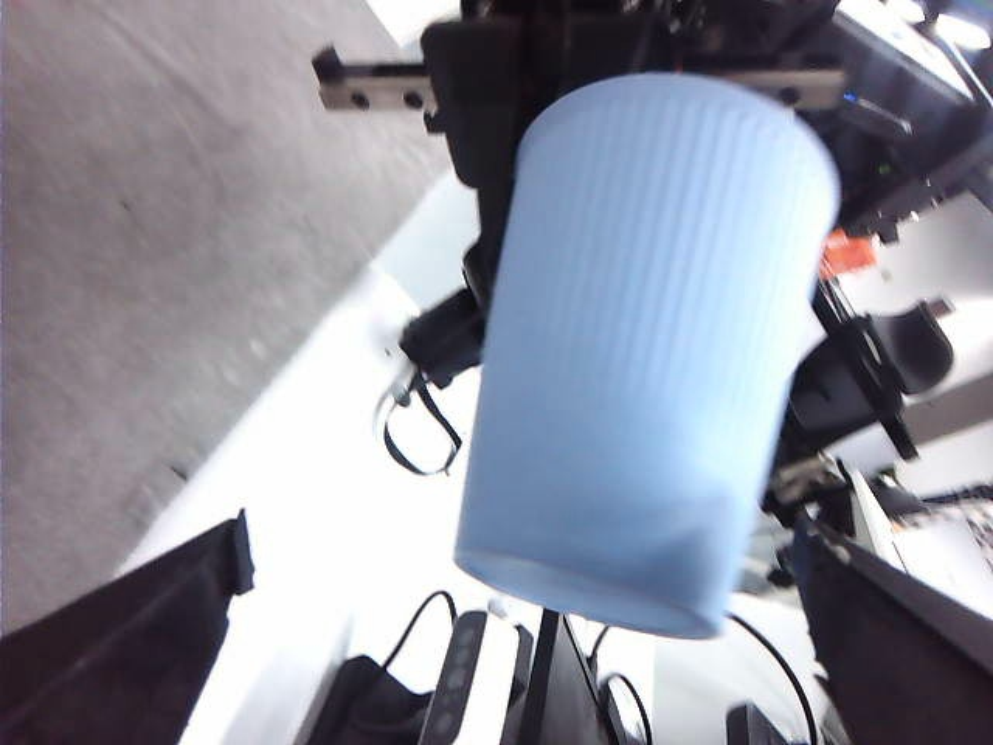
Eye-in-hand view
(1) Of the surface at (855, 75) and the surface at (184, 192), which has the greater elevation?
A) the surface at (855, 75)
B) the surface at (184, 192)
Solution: A
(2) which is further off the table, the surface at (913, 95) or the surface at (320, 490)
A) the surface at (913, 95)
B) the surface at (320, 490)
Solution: A
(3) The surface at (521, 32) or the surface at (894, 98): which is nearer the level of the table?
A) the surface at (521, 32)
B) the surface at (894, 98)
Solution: A
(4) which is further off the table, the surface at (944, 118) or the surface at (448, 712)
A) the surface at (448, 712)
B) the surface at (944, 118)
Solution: B
